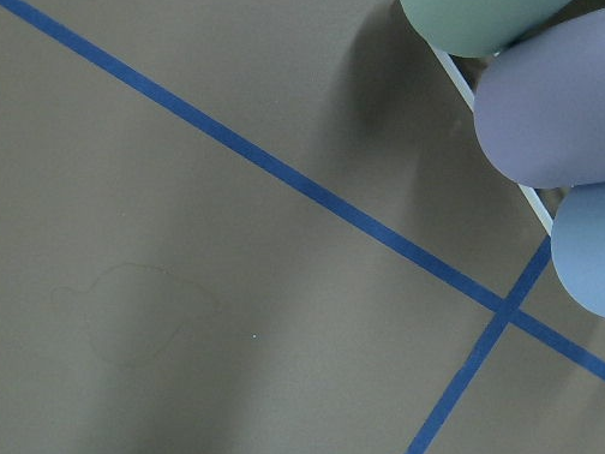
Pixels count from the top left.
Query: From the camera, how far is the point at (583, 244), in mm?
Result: 264 millimetres.
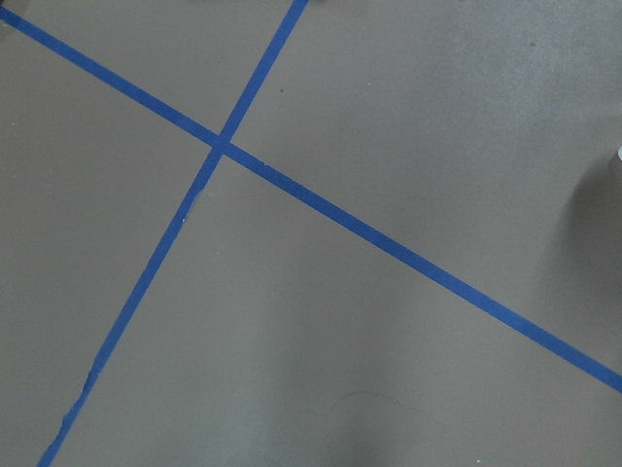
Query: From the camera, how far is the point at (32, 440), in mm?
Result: 372 millimetres.
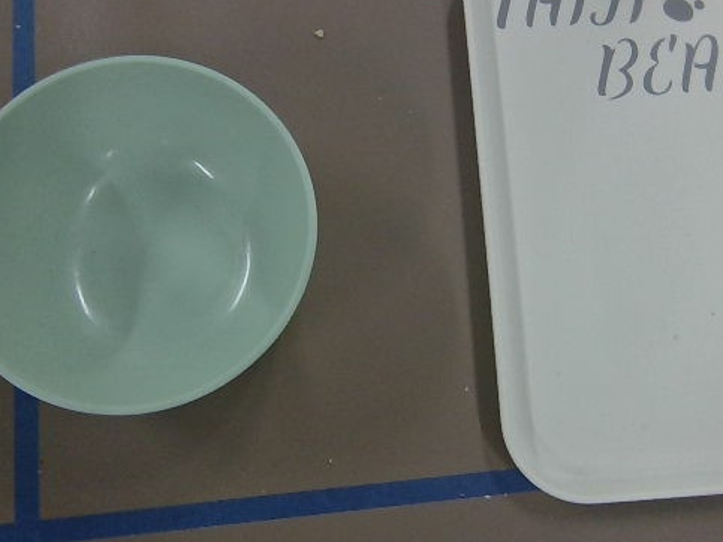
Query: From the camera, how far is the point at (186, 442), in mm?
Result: 294 millimetres.
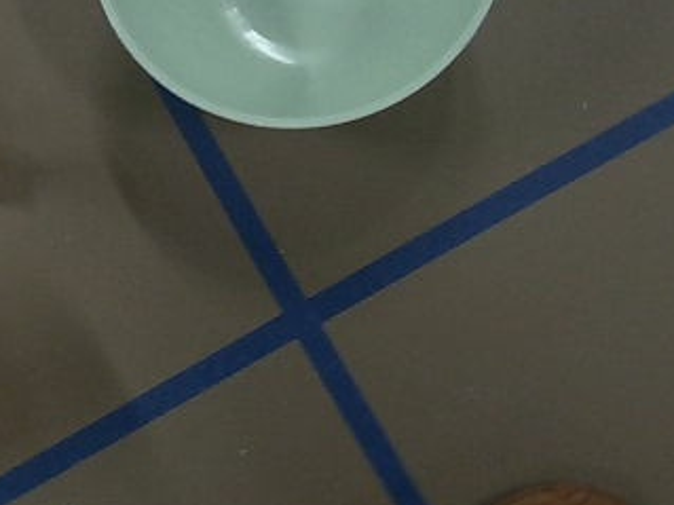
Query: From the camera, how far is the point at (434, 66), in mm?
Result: 300 millimetres.
